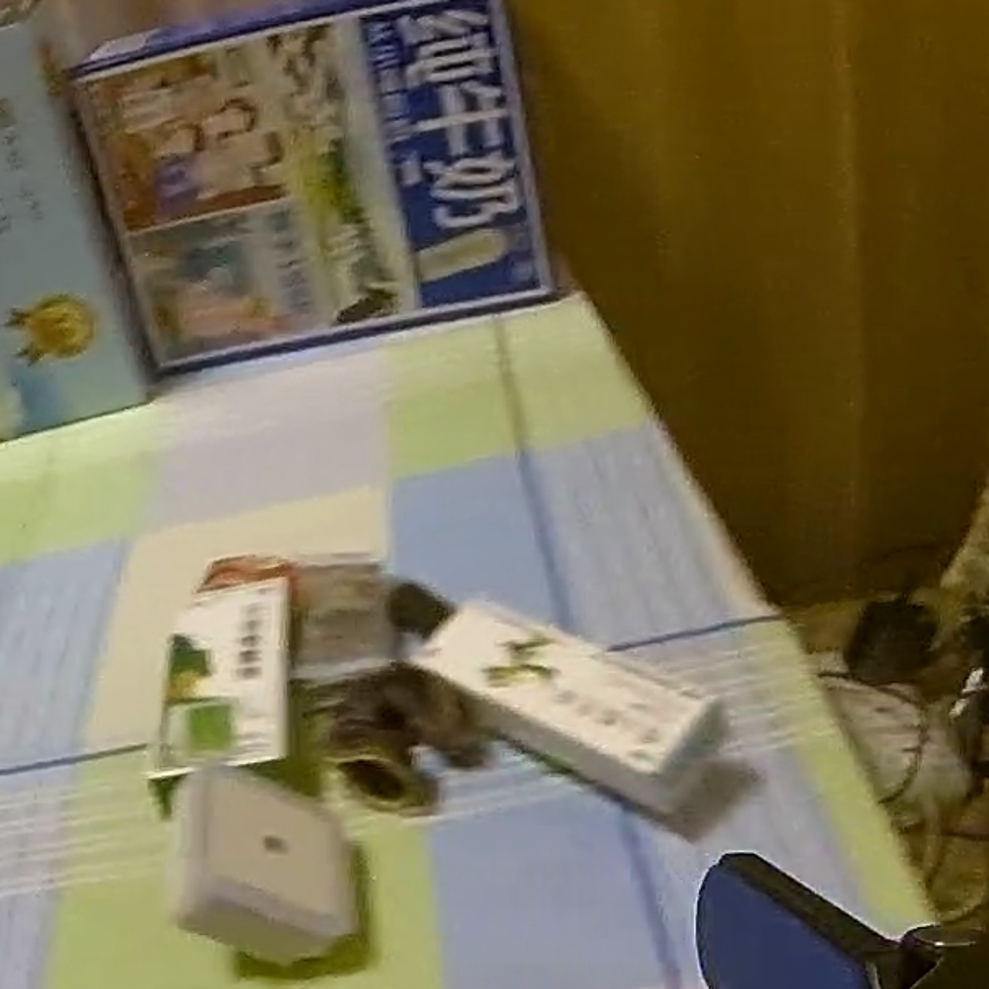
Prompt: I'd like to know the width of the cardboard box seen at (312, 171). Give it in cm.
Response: 27.4 cm

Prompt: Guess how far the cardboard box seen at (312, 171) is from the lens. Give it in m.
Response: 0.755 m

